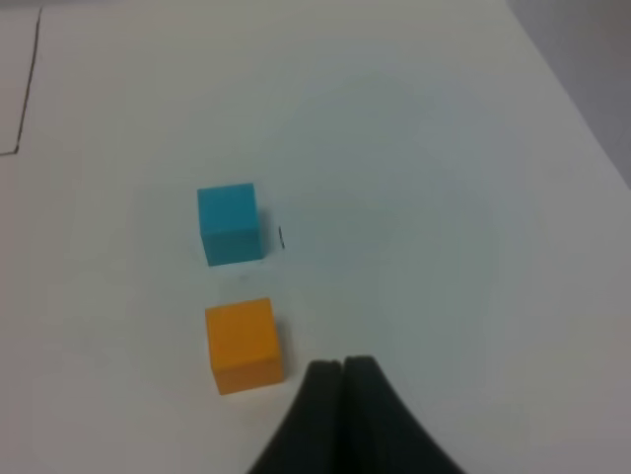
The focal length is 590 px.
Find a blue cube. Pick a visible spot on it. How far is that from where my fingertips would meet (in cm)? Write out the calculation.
Where the fingertips would meet: pixel (336, 393), depth ≈ 12.0 cm
Blue cube: pixel (229, 214), depth ≈ 40.7 cm
Forward = object depth - fingertip depth = 40.7 - 12.0 = 28.7 cm
Right of the fingertips ≈ -6.3 cm
Down from the fingertips ≈ -4.9 cm
Distance = √(forward² + right² + down²) = √(28.7² + (-6.3)² + (-4.9)²) = 29.8 cm
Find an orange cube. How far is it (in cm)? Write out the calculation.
Position in the image: (246, 360)
Opposite edges: (236, 304), (251, 388)
Size in the image = √((251 - 236)² + (388 - 304)²) = 85 px
True size ≈ 5.3 cm
Distance = focal length × true size / size in the image = 590 × 5.3 / 85 = 36.8 cm
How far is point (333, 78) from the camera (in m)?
0.558
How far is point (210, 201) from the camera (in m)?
0.414
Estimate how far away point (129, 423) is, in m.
0.362
